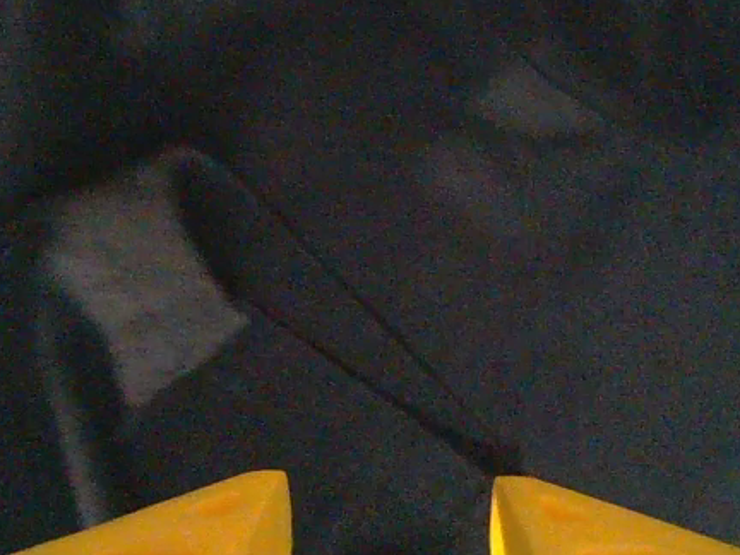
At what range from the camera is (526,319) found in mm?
210

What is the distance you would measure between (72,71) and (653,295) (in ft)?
0.612

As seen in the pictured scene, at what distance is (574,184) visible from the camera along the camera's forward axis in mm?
209

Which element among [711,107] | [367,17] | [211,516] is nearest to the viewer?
[211,516]

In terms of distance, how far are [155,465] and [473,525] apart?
0.100 meters

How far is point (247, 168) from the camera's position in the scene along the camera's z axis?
17.6 centimetres

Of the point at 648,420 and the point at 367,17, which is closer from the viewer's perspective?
the point at 367,17

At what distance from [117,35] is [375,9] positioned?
0.066m

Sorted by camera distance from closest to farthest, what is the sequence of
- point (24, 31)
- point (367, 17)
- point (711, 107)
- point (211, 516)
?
point (211, 516), point (24, 31), point (367, 17), point (711, 107)

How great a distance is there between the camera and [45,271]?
0.165 meters

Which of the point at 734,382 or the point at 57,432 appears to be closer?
the point at 57,432

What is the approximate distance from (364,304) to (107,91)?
86 millimetres

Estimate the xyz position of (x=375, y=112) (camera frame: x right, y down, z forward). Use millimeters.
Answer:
(2, -45, 185)

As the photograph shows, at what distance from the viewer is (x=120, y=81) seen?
16.4 cm

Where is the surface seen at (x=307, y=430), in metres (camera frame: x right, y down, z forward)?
(-0.017, 0.042, 0.190)

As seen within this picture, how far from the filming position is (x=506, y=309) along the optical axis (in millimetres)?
208

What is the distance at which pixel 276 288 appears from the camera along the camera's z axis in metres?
0.183

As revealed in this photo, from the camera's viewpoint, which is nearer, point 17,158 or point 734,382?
point 17,158

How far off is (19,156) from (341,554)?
0.449ft

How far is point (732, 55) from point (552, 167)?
0.260 ft

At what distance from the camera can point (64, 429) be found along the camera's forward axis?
0.169 m

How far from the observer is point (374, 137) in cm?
18.6

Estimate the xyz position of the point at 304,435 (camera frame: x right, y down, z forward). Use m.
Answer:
(-0.018, 0.044, 0.189)
